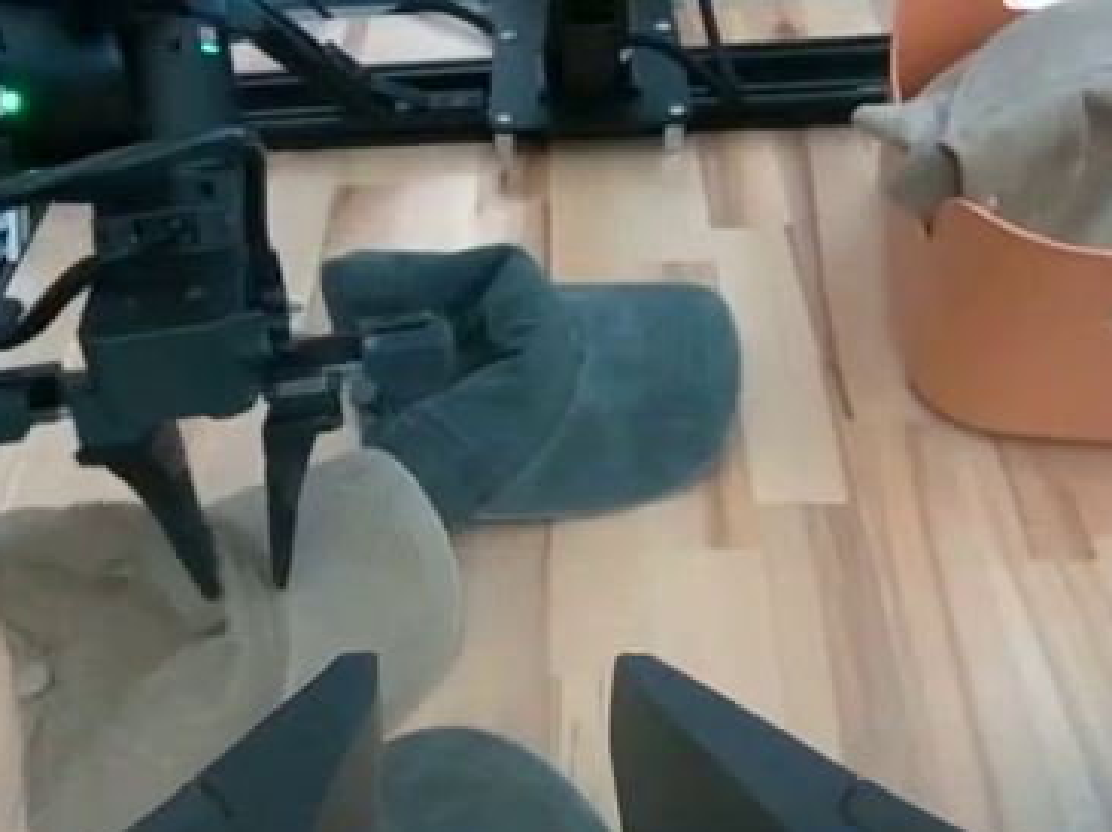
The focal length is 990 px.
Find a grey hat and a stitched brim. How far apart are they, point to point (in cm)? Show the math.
Grey hat: pixel (578, 417), depth ≈ 44.3 cm
Stitched brim: pixel (639, 441), depth ≈ 45.0 cm
Gap in the image plane ≈ 3.1 cm
Depth gap = 45.0 − 44.3 = 0.7 cm
Total distance = √(gap in the image plane² + depth gap²) = √(3.1² + 0.7²) = 3.2 cm
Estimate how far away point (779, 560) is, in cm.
43.1
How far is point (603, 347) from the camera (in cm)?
45.5
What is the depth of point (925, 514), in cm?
43.8
